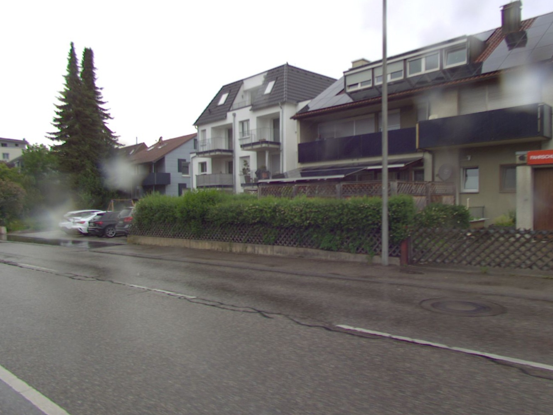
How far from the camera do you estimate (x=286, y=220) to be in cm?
1264

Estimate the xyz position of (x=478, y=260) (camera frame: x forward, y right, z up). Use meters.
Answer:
(9.04, 4.50, -1.15)

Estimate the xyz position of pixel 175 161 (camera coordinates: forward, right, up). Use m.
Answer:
(46.08, -11.07, 4.93)

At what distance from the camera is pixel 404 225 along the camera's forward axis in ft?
33.3

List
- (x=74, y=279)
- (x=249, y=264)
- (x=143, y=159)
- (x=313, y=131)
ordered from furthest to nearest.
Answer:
(x=143, y=159) → (x=313, y=131) → (x=249, y=264) → (x=74, y=279)

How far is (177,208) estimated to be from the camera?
1603 cm

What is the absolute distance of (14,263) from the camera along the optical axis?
13.5 meters

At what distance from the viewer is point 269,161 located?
106 feet

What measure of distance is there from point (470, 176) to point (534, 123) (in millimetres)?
3900

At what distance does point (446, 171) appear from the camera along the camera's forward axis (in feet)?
61.5

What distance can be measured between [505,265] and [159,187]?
41.7 m

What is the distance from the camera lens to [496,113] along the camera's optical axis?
16.3 m

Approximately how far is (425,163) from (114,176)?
4183 centimetres

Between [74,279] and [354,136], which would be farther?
[354,136]

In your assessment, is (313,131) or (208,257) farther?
(313,131)

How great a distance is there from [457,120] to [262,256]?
1060 cm

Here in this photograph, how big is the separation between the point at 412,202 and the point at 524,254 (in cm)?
312

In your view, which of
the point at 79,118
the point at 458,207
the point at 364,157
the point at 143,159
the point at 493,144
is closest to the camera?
the point at 458,207

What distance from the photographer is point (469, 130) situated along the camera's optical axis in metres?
17.1

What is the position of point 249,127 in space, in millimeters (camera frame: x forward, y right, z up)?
(32599, -2075, 6072)

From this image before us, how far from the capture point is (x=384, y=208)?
10.2m

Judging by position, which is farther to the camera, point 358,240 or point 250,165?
point 250,165

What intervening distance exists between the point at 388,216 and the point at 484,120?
9317 mm
